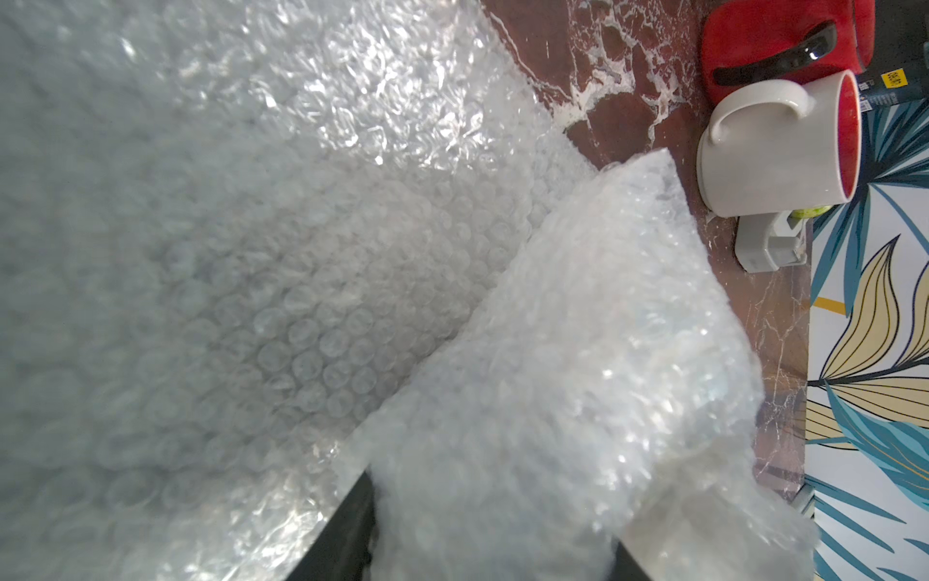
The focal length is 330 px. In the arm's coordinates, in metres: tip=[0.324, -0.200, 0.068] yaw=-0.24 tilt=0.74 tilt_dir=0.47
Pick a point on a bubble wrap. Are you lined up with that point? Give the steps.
Bubble wrap: pixel (282, 176)
Going straight down, the gripper lands at: (396, 417)
Offset right in the image: about -0.042 m
Offset up in the image: about 0.086 m
Image right, in the arm's axes = (cos(yaw), sin(yaw)) = (cos(-0.24), sin(-0.24)) = (0.971, -0.238)
Image up, in the arm's axes = (-sin(yaw), cos(yaw)) = (0.238, 0.971)
Move = offset right * image right + offset up * image up = -0.042 * (0.971, -0.238) + 0.086 * (0.238, 0.971) = (-0.020, 0.094) m
Target = tip + move = (0.324, -0.200) + (-0.020, 0.094) = (0.304, -0.106) m
Length of the move = sqrt((-0.020)^2 + 0.094^2) = 0.096 m
Lined up (within 0.02 m)? 0.096 >= 0.02, so no
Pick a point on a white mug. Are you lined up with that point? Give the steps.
White mug: pixel (779, 150)
Going straight down, the gripper lands at: (396, 417)
Offset right in the image: about 0.265 m
Offset up in the image: about 0.141 m
Image right, in the arm's axes = (cos(yaw), sin(yaw)) = (cos(-0.24), sin(-0.24)) = (0.971, -0.238)
Image up, in the arm's axes = (-sin(yaw), cos(yaw)) = (0.238, 0.971)
Move = offset right * image right + offset up * image up = 0.265 * (0.971, -0.238) + 0.141 * (0.238, 0.971) = (0.291, 0.074) m
Target = tip + move = (0.324, -0.200) + (0.291, 0.074) = (0.615, -0.126) m
Length of the move = sqrt(0.291^2 + 0.074^2) = 0.300 m
Lined up (within 0.02 m)? 0.300 >= 0.02, so no
